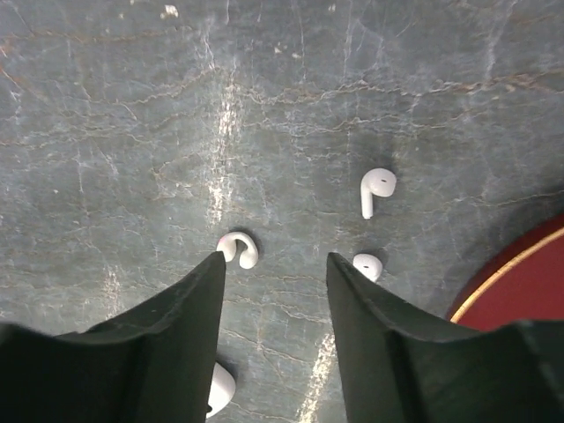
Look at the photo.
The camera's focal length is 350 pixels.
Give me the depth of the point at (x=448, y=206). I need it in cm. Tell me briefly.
19.6 centimetres or so.
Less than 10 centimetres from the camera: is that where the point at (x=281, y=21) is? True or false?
false
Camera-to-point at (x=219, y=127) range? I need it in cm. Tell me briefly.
Roughly 20.8 centimetres from the viewpoint.
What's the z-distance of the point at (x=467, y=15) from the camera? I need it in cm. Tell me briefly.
Approximately 16.3 centimetres.
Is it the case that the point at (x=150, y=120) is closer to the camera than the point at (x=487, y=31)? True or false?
false
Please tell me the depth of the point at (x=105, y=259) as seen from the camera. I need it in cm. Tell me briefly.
The depth is 26.5 centimetres.
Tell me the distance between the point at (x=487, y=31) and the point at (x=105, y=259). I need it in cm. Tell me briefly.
I get 28.4 centimetres.
